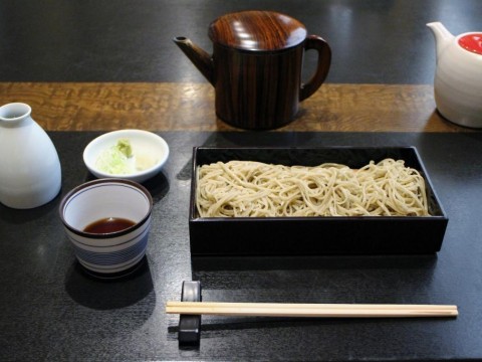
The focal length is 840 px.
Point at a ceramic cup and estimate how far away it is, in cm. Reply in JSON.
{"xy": [107, 224], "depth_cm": 73.8}
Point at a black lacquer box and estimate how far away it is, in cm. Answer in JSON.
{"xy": [315, 227], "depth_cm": 72.5}
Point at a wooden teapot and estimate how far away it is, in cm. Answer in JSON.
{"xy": [258, 67], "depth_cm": 85.8}
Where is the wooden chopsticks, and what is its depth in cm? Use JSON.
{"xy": [308, 310], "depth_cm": 68.2}
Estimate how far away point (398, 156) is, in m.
0.814
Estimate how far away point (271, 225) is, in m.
0.721
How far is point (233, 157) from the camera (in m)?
0.809
